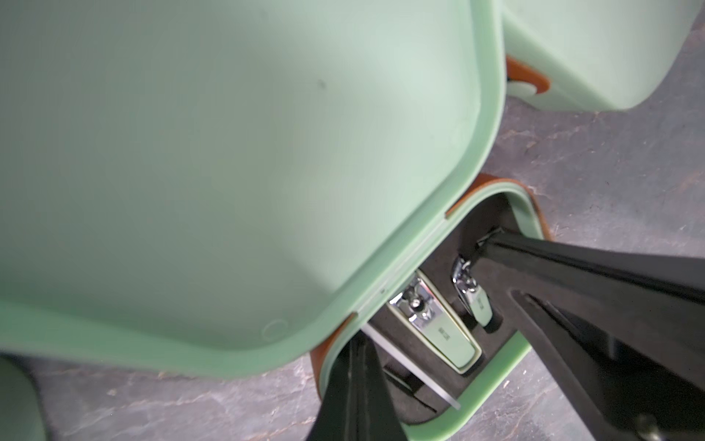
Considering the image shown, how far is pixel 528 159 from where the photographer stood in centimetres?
11.5

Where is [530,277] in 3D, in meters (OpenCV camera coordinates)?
(0.060, 0.020, 0.083)

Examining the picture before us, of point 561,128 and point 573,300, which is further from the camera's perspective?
point 561,128

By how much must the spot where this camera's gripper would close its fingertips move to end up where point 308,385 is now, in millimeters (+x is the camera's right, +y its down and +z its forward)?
(-20, 20, 13)

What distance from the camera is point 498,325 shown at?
0.407 feet

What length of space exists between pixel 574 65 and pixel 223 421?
0.167 meters

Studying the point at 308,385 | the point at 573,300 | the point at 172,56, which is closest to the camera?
the point at 172,56

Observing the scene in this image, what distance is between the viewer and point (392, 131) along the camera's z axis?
7.0 centimetres

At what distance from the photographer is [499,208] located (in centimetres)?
10.1

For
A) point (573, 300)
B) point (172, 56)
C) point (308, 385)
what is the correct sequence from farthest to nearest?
1. point (308, 385)
2. point (573, 300)
3. point (172, 56)

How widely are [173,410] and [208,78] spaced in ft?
0.344

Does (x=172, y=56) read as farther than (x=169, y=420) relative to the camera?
No

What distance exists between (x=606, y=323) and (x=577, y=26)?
0.079m

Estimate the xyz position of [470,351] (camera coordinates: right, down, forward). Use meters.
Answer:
(0.057, 0.063, 0.121)

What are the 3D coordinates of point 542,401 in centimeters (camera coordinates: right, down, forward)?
(16.7, 15.6, 21.9)

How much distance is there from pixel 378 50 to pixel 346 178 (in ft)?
0.103

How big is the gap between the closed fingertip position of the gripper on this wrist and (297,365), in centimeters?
2.6

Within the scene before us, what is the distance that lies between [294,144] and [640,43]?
113 millimetres

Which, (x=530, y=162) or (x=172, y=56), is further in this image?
(x=530, y=162)

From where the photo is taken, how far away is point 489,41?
0.213 ft

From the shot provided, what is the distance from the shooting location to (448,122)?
0.075m

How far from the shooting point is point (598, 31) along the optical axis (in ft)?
0.230

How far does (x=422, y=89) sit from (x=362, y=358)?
79mm

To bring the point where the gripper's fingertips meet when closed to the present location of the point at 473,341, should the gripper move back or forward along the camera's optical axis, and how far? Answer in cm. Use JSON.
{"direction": "forward", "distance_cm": 2.3}

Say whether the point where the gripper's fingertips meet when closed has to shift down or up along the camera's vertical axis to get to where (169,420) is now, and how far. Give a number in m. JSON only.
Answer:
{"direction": "down", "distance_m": 0.019}

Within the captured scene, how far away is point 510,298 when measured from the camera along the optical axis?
92 millimetres

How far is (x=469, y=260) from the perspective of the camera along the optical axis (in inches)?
4.12
